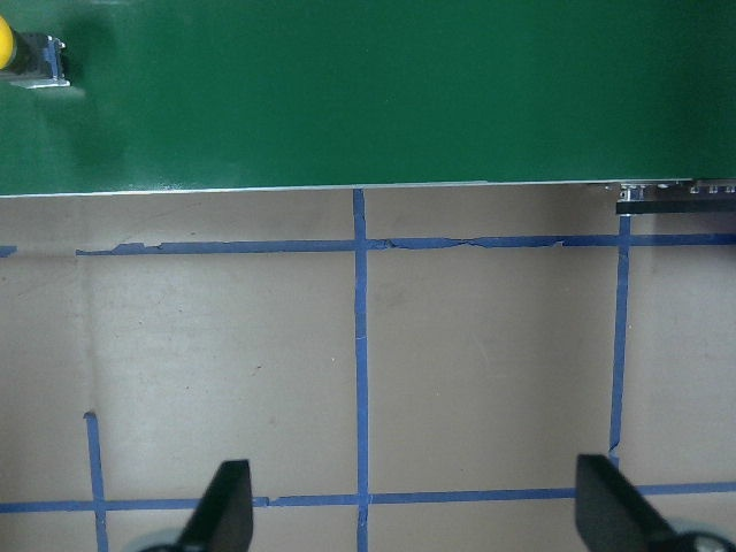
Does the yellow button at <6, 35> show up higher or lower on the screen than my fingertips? In the frame, the yellow button at <6, 35> appears higher than the fingertips.
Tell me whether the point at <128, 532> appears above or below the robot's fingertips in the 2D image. In the 2D image, the point at <128, 532> is below the robot's fingertips.
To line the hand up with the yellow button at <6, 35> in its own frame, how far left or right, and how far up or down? Shift 237 millimeters to the left and 187 millimeters up.
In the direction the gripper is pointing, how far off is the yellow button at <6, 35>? Around 187 millimeters forward.
